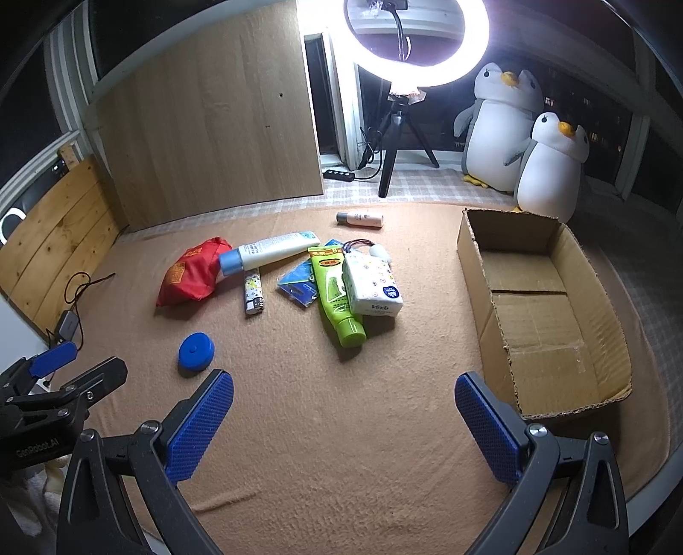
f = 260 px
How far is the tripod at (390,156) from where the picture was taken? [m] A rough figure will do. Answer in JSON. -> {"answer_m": 0.42}
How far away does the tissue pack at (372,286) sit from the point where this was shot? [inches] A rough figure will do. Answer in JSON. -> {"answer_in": 11}
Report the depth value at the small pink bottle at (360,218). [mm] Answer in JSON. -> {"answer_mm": 390}
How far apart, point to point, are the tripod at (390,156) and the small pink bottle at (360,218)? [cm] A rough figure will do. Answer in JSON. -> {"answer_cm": 15}
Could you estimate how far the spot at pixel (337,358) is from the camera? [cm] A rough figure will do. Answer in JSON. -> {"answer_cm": 27}
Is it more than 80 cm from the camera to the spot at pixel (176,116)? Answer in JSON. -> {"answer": false}
